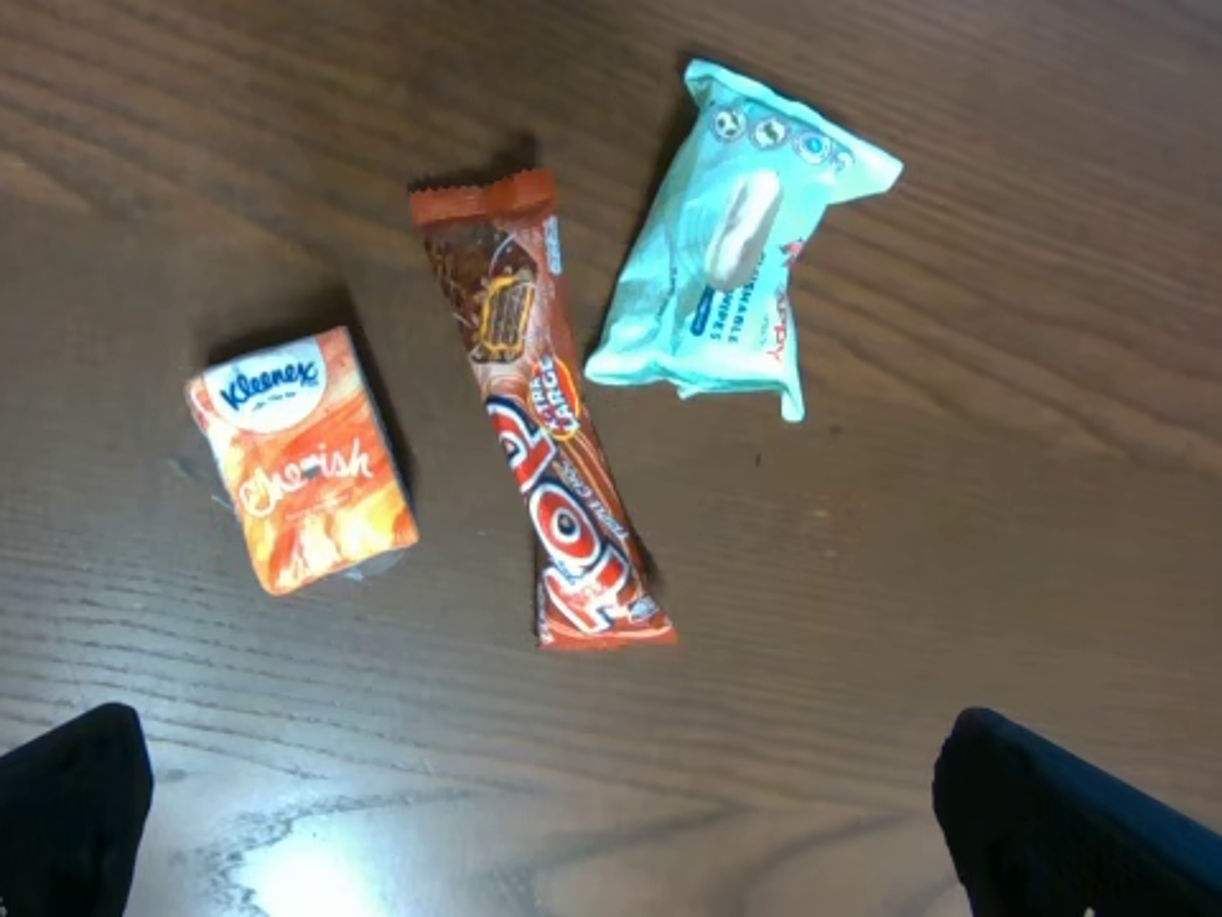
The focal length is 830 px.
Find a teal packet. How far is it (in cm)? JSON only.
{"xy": [770, 164], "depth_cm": 28.2}
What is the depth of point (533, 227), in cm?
27.5
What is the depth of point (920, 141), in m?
0.35
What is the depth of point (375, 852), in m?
0.31
